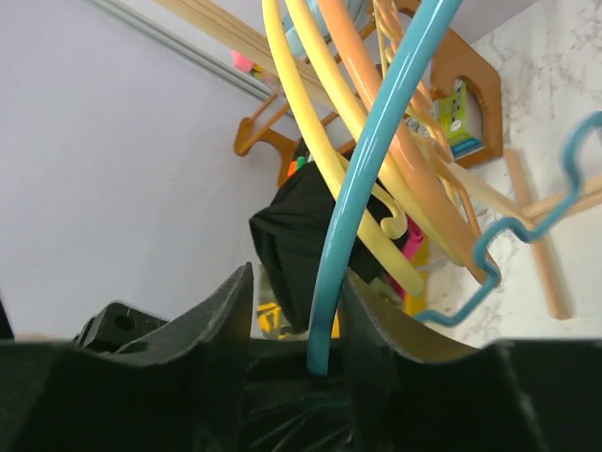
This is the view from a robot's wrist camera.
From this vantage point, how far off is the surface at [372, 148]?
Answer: 10.7 cm
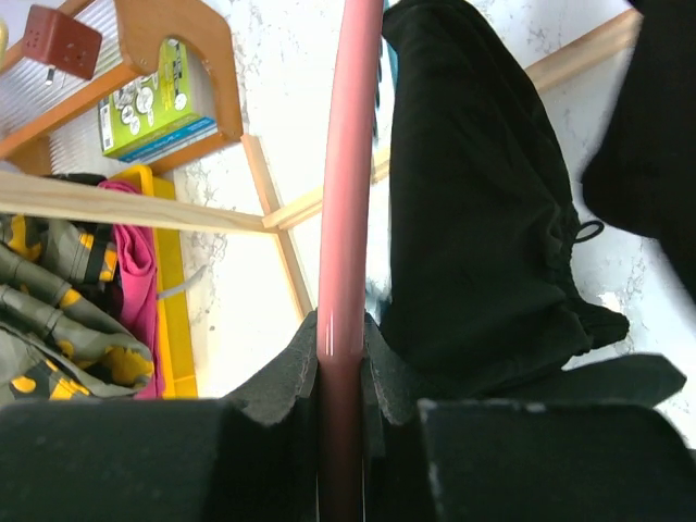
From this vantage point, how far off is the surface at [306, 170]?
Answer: 54.1 cm
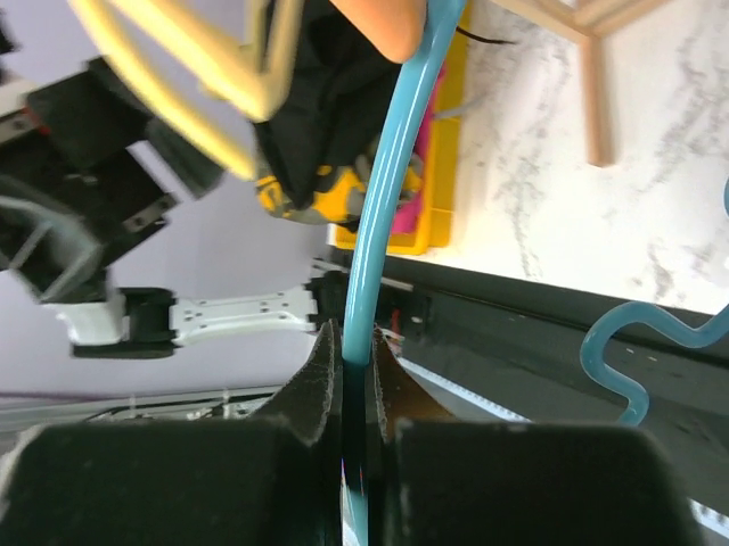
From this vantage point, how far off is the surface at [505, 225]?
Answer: 54.3 cm
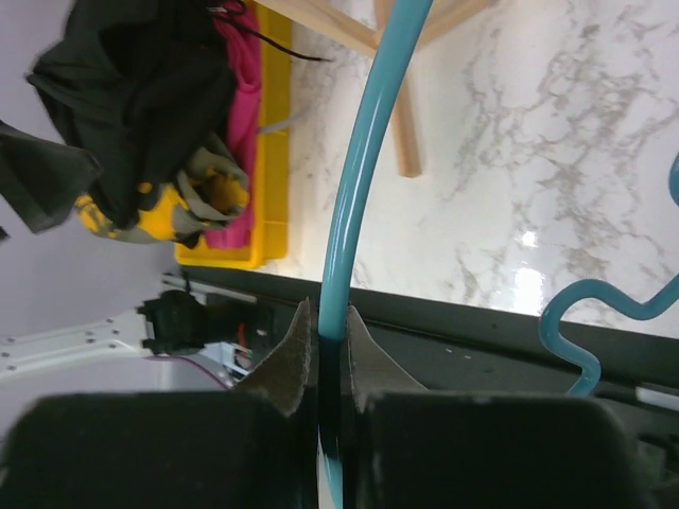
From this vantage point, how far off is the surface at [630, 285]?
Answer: 30.1 cm
